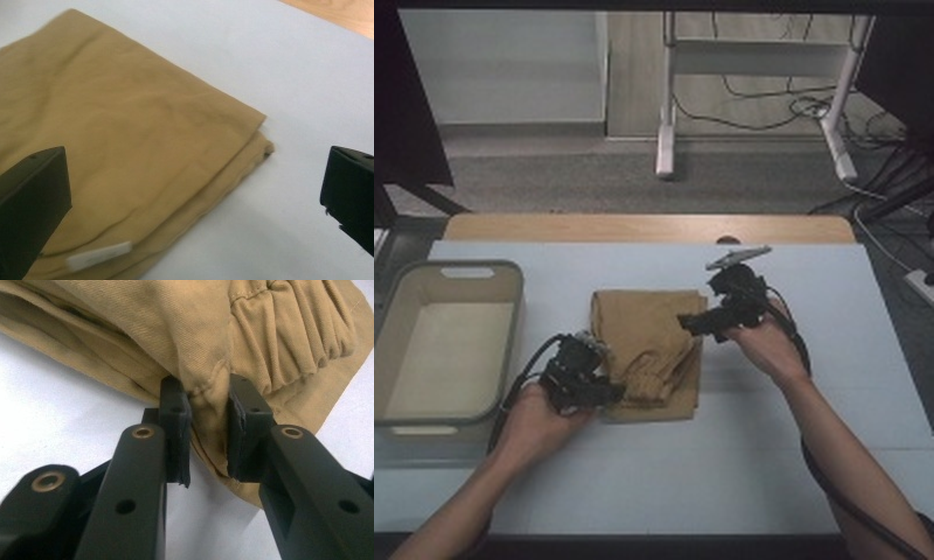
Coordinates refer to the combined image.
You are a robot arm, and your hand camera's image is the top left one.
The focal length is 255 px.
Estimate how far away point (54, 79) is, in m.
0.17
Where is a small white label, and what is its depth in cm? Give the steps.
Position in the image: (98, 255)
Edge pixels: (67, 265), (132, 245)
Apparent size = sqrt((132 - 67)**2 + (265 - 245)**2) = 68 px
True size ~ 3.0 cm
Distance from the camera = focal length * true size / apparent size = 255 * 3.0 / 68 = 11.2 cm
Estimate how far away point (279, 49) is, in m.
0.20
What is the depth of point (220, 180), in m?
0.14
